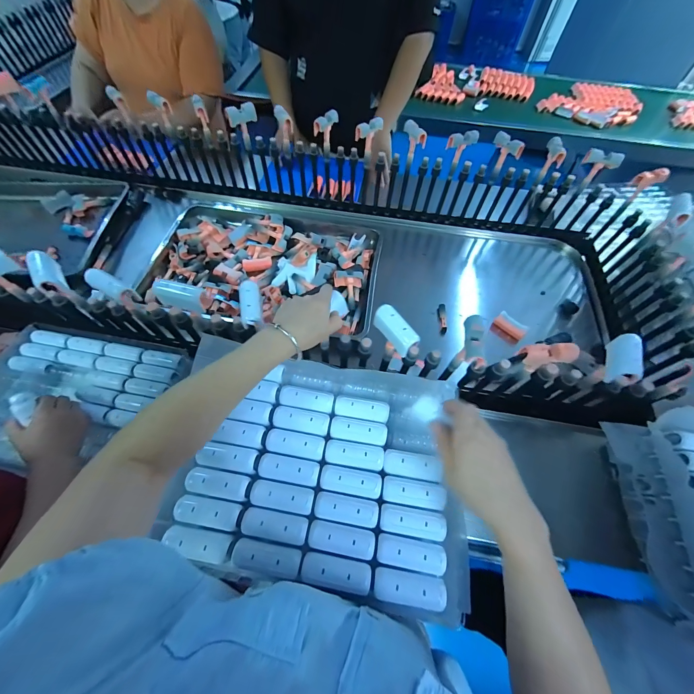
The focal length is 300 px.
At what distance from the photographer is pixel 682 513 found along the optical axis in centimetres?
45.2

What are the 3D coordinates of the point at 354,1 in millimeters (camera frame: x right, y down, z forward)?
(20, -971, 846)

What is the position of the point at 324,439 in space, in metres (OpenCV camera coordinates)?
(-0.030, 0.122, 0.399)

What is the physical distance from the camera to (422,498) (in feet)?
1.184

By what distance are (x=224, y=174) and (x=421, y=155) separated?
598 mm

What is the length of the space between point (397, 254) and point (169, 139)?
2.550ft

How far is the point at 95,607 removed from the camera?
17.9 cm

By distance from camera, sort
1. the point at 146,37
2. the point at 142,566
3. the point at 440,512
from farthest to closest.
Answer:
1. the point at 146,37
2. the point at 440,512
3. the point at 142,566

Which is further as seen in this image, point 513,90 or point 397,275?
point 513,90

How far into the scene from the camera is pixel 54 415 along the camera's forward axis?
0.486 m

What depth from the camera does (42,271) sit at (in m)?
0.486

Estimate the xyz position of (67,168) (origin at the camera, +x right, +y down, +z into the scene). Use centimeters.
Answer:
(-93.5, -59.6, 100.8)

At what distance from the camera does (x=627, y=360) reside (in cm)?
43.5

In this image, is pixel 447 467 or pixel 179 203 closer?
pixel 447 467

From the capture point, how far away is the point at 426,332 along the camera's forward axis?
1.147 metres

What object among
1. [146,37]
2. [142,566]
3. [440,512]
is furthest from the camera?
[146,37]

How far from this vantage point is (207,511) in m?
0.350

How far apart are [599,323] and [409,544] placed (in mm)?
810

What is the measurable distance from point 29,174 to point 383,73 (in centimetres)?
121.1

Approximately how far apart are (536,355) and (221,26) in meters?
2.496

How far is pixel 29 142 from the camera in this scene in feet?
3.052

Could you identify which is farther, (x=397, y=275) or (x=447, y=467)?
(x=397, y=275)

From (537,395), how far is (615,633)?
38.0cm
